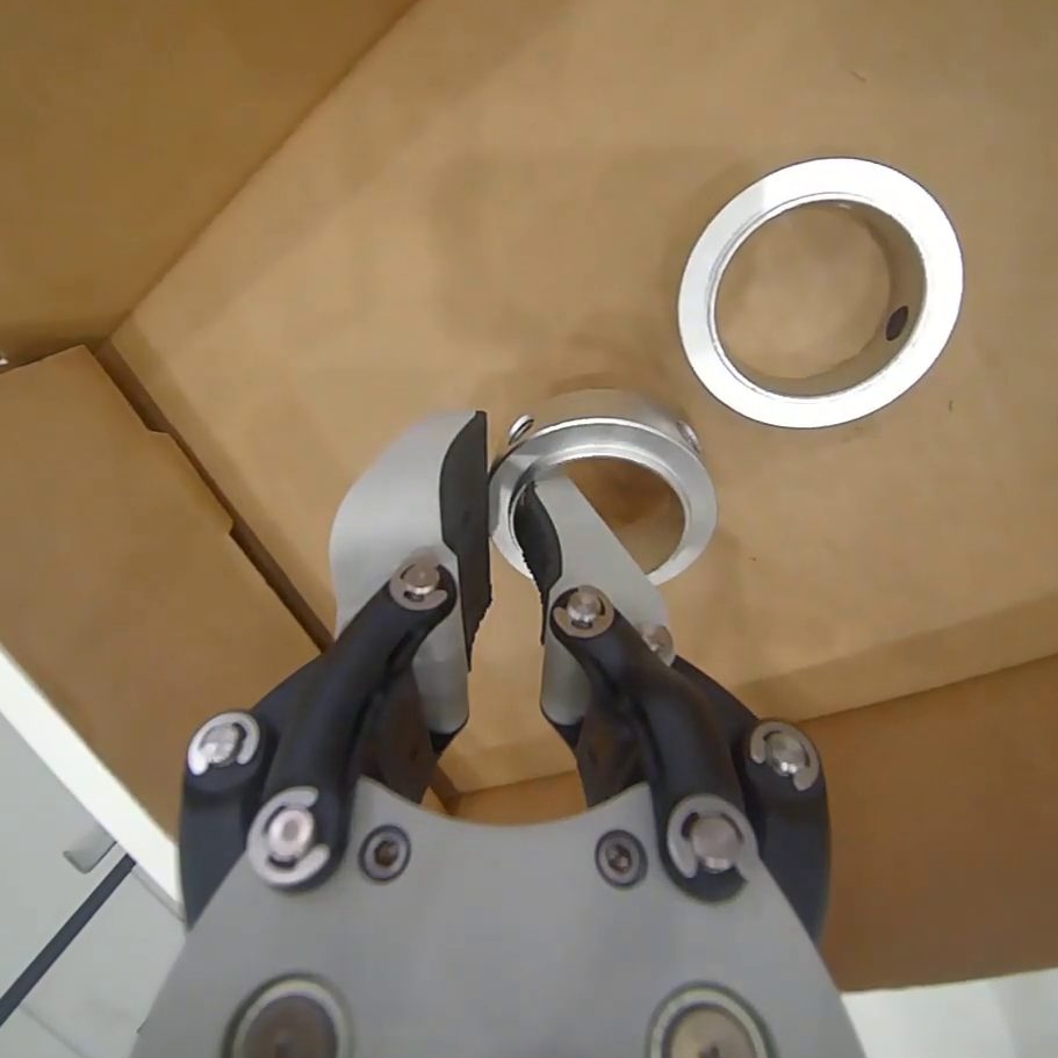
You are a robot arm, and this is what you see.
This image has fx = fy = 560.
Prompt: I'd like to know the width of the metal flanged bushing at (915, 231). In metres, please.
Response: 0.049

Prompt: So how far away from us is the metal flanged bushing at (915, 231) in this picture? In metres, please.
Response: 0.094

